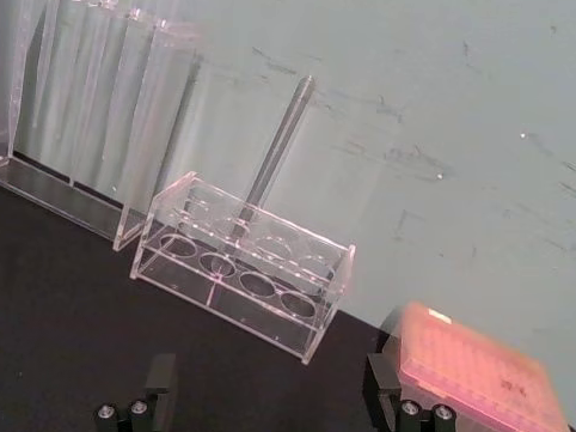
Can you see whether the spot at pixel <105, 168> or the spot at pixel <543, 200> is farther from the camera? the spot at pixel <105, 168>
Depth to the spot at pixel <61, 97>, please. around 41.9 centimetres
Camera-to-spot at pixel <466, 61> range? around 34.5 centimetres
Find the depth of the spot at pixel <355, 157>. around 38.7 centimetres
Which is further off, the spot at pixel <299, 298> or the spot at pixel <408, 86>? the spot at pixel <299, 298>
